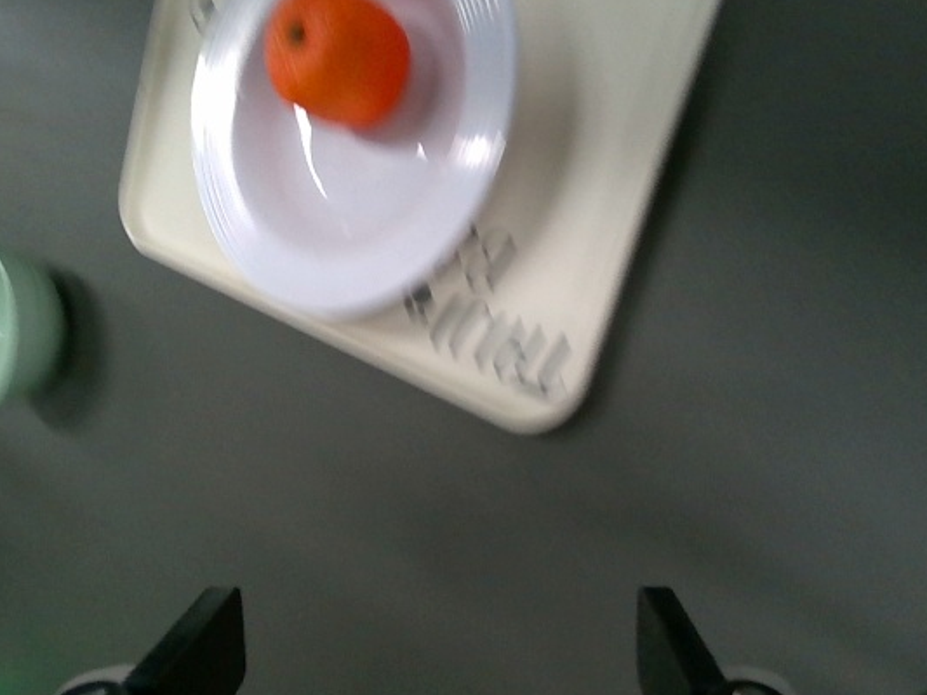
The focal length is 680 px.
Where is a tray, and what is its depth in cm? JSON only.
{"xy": [498, 336], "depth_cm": 34.1}
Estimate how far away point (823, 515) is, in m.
0.270
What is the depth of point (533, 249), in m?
0.331
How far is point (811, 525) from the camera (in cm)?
27.2
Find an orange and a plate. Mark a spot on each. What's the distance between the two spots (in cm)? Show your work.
Orange: at (336, 49), depth: about 32.1 cm
Plate: at (336, 218), depth: about 39.6 cm
Offset in the image plane: about 6.6 cm
Depth offset = 39.6 - 32.1 = 7.5 cm
Distance = sqrt(offset in the image plane^2 + depth offset^2) = sqrt(6.6^2 + 7.5^2) = 10.0 cm
